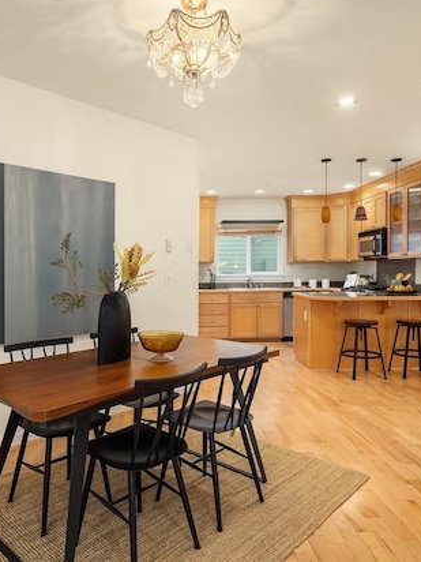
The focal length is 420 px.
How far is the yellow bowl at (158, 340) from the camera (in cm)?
209.4
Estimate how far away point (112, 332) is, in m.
2.08
